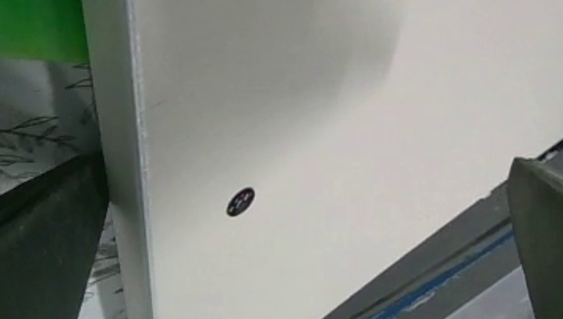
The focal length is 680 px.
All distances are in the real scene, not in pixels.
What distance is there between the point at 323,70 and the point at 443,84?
0.062m

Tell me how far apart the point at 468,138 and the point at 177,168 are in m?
0.139

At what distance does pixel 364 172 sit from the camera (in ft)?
0.643

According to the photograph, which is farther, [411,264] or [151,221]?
[411,264]

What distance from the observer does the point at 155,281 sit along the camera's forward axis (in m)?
0.155

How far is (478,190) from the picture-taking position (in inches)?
11.53

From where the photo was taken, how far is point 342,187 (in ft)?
0.629

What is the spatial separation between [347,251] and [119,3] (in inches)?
5.88

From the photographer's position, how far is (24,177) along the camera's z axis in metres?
0.146

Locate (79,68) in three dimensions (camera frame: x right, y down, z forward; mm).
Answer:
(-39, -18, 134)

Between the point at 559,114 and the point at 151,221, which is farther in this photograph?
the point at 559,114

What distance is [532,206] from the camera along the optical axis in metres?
0.132

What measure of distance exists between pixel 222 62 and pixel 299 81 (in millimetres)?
26

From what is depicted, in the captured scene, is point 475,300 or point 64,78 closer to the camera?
point 64,78

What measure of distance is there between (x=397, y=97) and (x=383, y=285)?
0.521 feet

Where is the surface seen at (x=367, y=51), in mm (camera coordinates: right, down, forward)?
(20, -25, 151)

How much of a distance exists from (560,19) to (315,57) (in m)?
0.129

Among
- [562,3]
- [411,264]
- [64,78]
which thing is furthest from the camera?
[411,264]

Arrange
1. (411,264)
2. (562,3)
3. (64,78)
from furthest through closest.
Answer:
(411,264)
(562,3)
(64,78)

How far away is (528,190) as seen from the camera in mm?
133

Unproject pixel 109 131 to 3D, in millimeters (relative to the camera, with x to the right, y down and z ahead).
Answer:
(-32, -5, 129)

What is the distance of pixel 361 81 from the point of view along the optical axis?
0.521 feet

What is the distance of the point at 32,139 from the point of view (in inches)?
5.52
